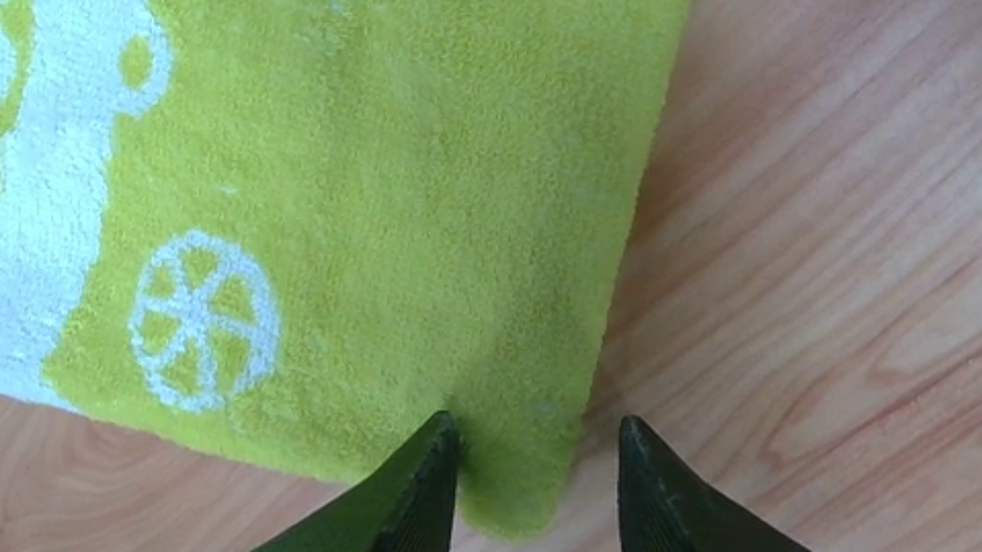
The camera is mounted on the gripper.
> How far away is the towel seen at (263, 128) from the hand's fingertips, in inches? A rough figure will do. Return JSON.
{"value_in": 3}
